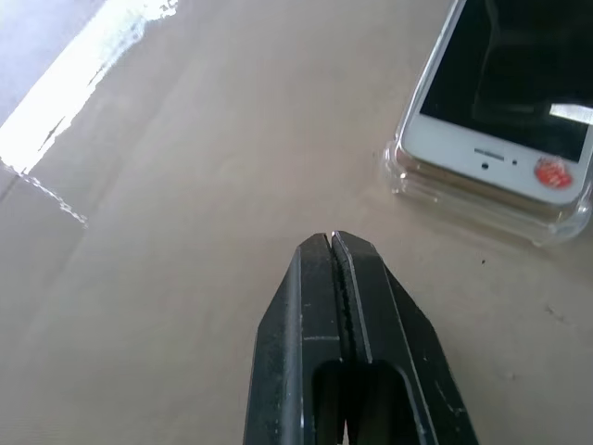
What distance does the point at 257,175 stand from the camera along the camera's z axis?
0.425 ft

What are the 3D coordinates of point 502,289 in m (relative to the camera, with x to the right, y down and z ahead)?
(0.063, 0.020, 0.110)

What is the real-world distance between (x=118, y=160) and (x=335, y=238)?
0.327ft

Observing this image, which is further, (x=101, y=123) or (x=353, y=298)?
(x=101, y=123)

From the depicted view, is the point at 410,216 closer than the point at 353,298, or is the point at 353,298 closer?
the point at 353,298

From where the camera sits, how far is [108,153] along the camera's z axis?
0.467 feet

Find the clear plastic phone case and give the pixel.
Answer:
[482,199]

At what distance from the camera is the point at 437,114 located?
0.12 m

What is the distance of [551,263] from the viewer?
0.368 feet

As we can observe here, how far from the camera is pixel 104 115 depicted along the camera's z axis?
0.491ft

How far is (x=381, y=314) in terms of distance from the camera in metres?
0.06

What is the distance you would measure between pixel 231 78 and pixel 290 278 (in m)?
0.11

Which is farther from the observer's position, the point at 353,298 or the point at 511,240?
the point at 511,240

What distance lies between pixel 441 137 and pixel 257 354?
0.09m

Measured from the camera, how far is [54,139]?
148mm

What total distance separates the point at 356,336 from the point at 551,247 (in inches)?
3.53

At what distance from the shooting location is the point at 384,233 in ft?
0.39

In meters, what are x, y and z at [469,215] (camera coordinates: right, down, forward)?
(0.056, -0.003, 0.119)
